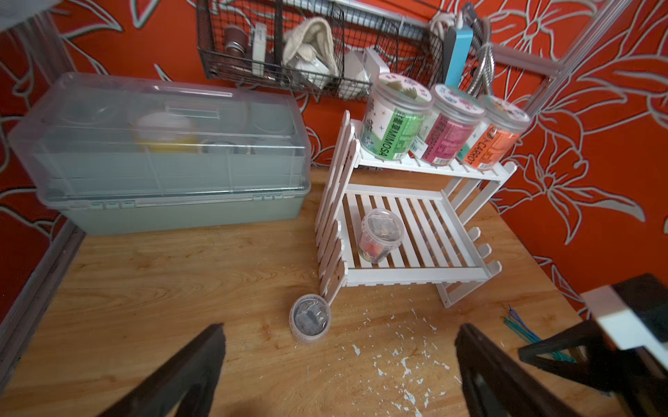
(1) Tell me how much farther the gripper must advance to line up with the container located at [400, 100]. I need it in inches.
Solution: Roughly 9.6 inches.
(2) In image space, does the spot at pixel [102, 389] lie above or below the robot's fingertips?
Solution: In the photo, the spot at pixel [102, 389] is below the robot's fingertips.
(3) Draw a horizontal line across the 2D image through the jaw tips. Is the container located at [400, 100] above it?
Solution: Yes.
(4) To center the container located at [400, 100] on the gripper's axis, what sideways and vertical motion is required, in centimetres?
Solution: The gripper should go 7.6 centimetres to the right and 6.2 centimetres up.
